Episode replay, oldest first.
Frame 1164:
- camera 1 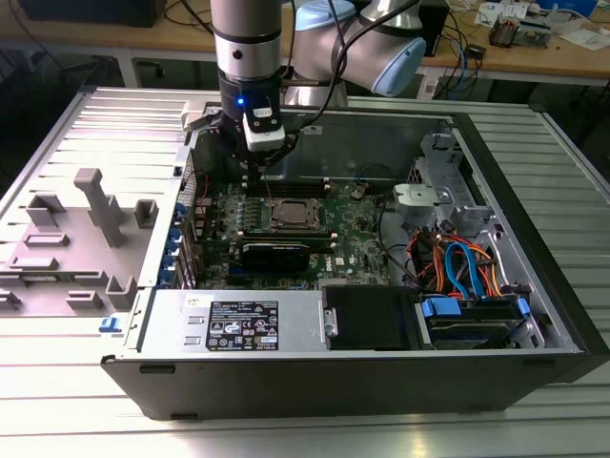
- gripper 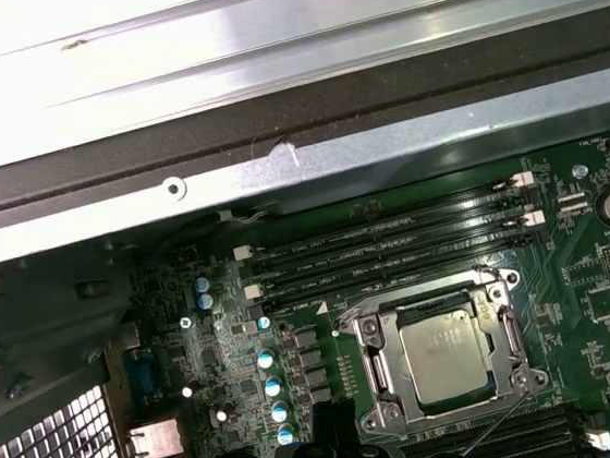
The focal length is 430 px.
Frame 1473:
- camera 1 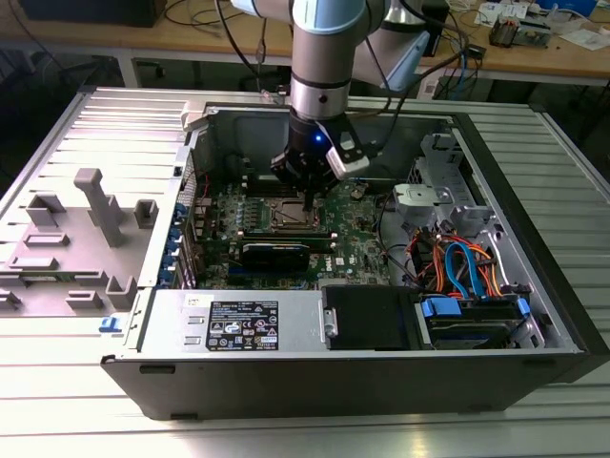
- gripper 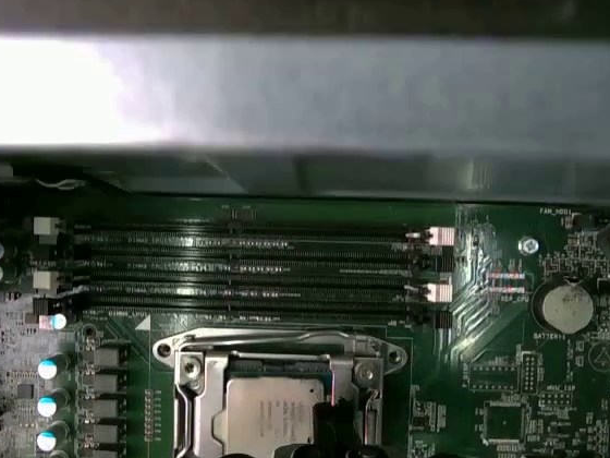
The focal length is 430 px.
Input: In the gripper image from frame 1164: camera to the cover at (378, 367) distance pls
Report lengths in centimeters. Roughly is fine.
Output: 22
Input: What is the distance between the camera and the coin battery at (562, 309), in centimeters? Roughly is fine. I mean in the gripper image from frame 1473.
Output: 17
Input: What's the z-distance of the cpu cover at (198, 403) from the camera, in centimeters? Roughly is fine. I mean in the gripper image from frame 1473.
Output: 17
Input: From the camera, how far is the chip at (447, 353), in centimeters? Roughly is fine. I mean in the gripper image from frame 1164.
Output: 22
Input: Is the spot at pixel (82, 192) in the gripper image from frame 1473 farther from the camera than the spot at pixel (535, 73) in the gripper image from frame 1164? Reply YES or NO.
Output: YES.
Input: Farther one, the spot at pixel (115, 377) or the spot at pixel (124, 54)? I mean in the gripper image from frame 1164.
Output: spot at pixel (124, 54)
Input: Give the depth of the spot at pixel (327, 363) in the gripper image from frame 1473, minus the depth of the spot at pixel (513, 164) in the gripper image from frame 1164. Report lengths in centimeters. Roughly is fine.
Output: -7
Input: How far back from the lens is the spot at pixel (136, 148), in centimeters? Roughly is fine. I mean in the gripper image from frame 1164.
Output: 9
